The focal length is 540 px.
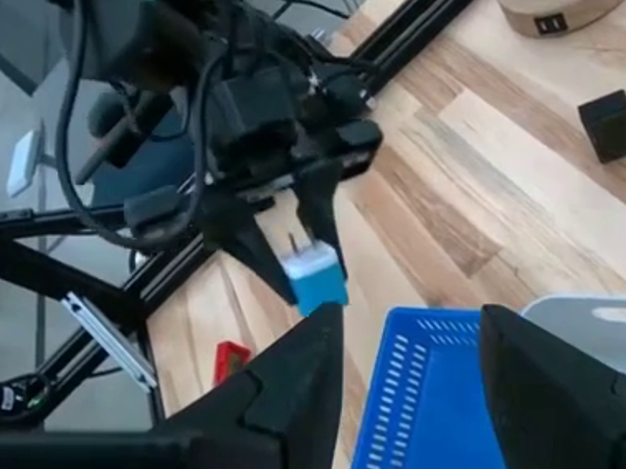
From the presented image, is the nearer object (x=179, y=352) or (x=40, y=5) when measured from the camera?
(x=179, y=352)

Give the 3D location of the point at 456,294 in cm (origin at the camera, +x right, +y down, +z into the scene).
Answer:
(12.7, 5.3, 46.0)

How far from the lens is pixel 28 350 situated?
9.428 feet

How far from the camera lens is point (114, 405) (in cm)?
216.9

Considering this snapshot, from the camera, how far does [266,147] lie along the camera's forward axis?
355 millimetres

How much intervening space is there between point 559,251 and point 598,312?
0.106 m

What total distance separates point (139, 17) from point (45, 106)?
113.4 centimetres

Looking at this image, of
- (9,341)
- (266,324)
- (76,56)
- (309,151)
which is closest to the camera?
(76,56)

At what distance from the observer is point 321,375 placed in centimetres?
7.7

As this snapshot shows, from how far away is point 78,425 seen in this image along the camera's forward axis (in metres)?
2.280

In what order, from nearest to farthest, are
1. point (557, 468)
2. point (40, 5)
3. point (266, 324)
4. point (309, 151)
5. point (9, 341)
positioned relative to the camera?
point (557, 468)
point (309, 151)
point (266, 324)
point (40, 5)
point (9, 341)

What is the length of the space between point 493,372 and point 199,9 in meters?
0.358

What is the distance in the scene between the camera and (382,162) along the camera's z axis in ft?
1.956

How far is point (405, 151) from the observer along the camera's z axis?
1.909 feet

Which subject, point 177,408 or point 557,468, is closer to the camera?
point 557,468

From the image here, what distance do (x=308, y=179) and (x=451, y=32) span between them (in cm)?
37.4

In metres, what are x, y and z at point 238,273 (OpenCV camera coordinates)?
(-0.089, 0.048, 0.667)

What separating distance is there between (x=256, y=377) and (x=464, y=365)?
0.383 metres

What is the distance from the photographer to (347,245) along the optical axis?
57.2 cm

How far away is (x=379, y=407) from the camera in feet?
1.321

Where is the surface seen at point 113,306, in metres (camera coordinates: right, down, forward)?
(-0.255, 0.093, 0.713)

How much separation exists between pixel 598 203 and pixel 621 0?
22.4 cm

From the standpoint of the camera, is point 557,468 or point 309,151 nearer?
point 557,468
